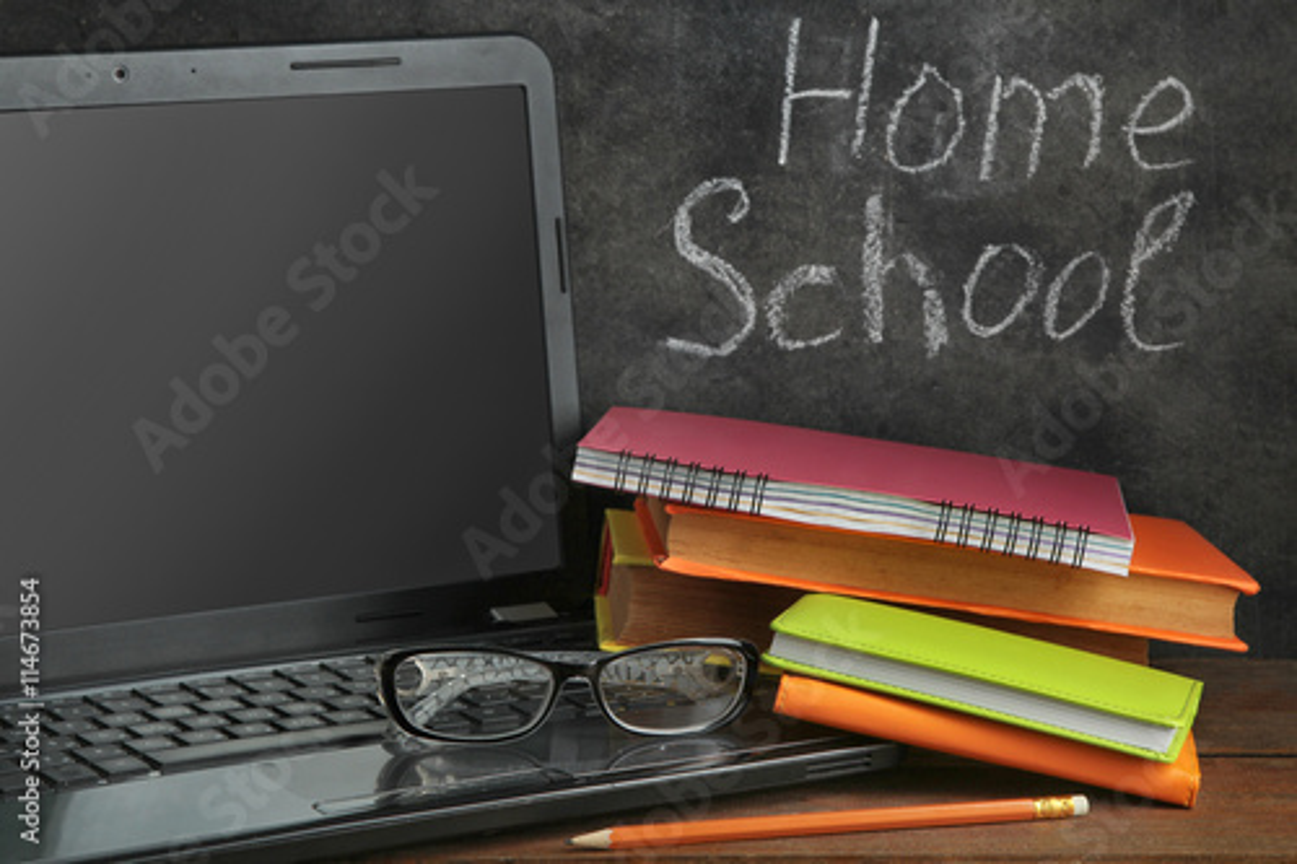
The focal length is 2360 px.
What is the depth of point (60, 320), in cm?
90.0
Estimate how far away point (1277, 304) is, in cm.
105.0
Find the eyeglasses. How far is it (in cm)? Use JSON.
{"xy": [540, 678], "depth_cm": 85.1}
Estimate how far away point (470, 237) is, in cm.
97.0
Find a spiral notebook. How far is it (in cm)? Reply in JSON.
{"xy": [865, 486], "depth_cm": 90.8}
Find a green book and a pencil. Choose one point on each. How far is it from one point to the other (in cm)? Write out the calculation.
Green book: pixel (989, 673), depth ~ 82.6 cm
Pencil: pixel (833, 821), depth ~ 80.1 cm
Difference in the image plane ~ 7.4 cm
Depth difference = 82.6 - 80.1 = 2.5 cm
Straight-line distance = sqrt(difference in the image plane**2 + depth difference**2) = sqrt(7.4**2 + 2.5**2) = 7.8 cm
